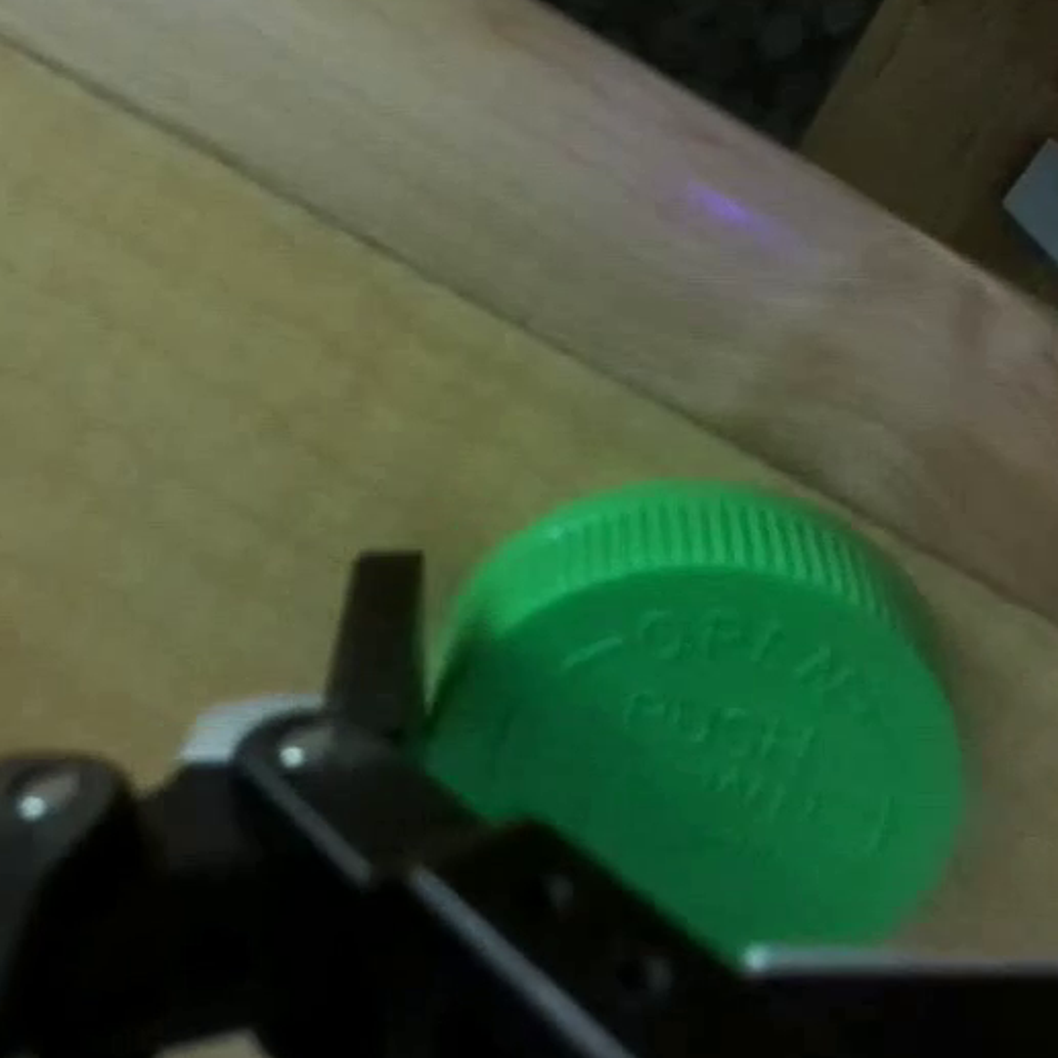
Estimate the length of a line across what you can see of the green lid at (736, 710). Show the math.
Physical size ≈ 6.0 cm
Edge pixels: (479, 563), (955, 836)
Size in pixels = sqrt((955 - 479)^2 + (836 - 563)^2) = 549 px
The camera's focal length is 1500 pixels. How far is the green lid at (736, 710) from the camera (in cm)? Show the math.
Depth = focal length * physical size / size in pixels = 1500 * 6.0 / 549 = 16.4 cm
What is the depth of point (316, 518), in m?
0.171
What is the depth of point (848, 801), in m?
0.163
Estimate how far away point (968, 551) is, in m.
0.170
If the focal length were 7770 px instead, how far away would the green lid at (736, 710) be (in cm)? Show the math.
Depth = focal length * physical size / size in pixels = 7770 * 6.0 / 549 = 84.9 cm
